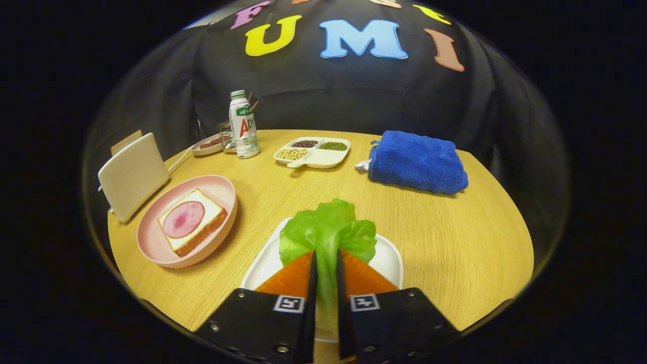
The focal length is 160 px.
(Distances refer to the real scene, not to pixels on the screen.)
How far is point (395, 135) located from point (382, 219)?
189 millimetres

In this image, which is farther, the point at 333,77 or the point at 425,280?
the point at 333,77

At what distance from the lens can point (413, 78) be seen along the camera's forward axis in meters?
0.406

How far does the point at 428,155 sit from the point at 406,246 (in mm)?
182

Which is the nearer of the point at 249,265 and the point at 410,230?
the point at 249,265

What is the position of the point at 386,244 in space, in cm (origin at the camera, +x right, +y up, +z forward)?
(6.2, -7.3, 15.4)

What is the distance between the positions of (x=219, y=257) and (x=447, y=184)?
363mm

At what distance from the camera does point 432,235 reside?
6.62 inches

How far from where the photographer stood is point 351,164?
0.326 m

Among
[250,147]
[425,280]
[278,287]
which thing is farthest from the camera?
[250,147]

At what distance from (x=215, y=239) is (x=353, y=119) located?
609 millimetres

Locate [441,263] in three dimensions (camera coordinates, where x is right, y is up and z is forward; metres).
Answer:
(0.133, -0.106, 0.131)

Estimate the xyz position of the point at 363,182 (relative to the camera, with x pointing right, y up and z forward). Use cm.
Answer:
(5.9, 0.4, 27.2)

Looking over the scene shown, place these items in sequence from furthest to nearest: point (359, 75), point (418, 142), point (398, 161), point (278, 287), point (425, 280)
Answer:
point (359, 75), point (418, 142), point (398, 161), point (425, 280), point (278, 287)

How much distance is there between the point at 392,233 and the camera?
0.592ft

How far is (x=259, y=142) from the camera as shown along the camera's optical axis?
0.492 meters

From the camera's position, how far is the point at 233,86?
54.8 centimetres

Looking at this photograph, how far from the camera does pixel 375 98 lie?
50.4 cm

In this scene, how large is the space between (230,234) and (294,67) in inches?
27.01

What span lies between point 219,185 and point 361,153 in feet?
1.013

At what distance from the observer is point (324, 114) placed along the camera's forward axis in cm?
59.1

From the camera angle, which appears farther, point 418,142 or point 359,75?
point 359,75

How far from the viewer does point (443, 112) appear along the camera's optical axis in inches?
17.86
